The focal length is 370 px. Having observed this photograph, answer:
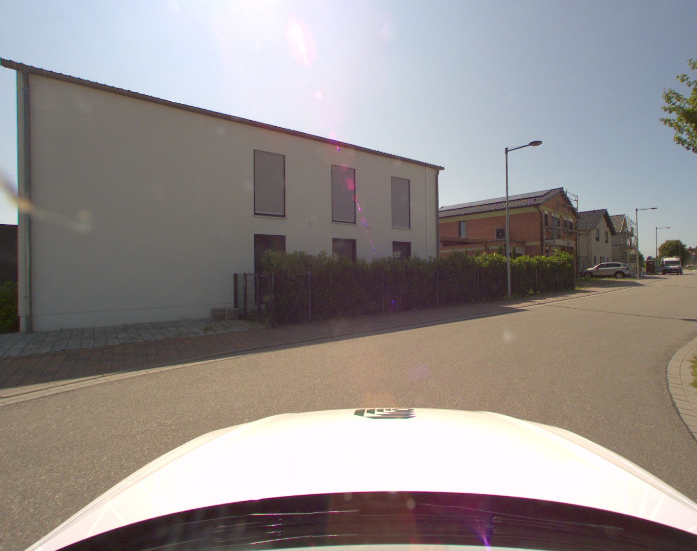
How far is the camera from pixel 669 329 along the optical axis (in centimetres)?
791

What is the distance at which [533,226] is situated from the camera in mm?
26699

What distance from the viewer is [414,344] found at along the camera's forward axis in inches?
284

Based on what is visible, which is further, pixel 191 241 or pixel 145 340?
pixel 191 241

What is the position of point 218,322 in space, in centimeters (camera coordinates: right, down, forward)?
(-342, 123, 1019)

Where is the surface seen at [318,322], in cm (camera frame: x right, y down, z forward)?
(-76, 121, 983)

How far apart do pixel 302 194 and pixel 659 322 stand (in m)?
11.2

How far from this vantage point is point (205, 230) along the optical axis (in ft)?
36.7

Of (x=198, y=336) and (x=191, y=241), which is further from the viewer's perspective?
(x=191, y=241)

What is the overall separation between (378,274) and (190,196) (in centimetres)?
587

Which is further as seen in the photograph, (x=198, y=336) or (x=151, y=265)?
(x=151, y=265)

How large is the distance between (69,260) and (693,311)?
57.9 feet

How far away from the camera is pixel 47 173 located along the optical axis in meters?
9.28

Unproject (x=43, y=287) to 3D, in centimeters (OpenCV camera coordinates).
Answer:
(-706, 28, 924)

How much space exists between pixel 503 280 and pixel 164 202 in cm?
1311

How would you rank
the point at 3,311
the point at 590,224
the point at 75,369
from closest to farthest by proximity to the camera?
1. the point at 75,369
2. the point at 3,311
3. the point at 590,224

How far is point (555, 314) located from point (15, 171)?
46.9ft

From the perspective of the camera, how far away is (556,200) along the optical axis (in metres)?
29.0

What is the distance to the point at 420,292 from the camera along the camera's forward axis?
12308 millimetres

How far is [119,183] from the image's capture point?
32.9 feet

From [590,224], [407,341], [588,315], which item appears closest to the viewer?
[407,341]

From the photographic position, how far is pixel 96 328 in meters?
9.77

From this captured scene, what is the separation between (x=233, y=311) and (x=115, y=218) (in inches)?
149
